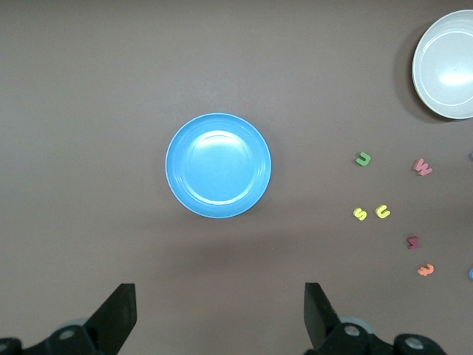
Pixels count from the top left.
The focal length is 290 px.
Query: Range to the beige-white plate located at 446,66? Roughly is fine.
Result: 55 cm
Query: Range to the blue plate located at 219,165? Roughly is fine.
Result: 55 cm
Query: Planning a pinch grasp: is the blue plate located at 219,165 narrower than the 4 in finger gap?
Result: no
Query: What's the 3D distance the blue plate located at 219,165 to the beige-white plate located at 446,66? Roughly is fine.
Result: 48 cm
